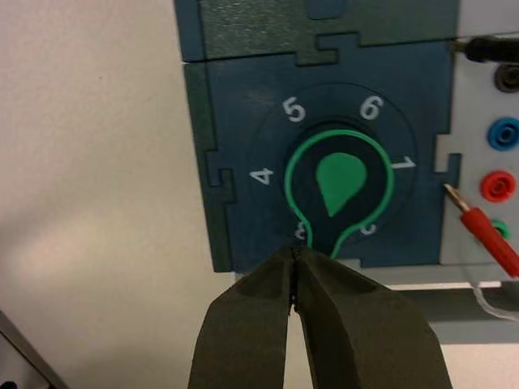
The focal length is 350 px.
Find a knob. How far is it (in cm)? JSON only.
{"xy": [340, 191], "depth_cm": 13.3}
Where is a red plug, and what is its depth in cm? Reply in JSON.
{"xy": [482, 222], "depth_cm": 13.4}
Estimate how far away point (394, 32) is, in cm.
13.3
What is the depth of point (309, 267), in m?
0.109
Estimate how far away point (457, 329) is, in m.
0.171
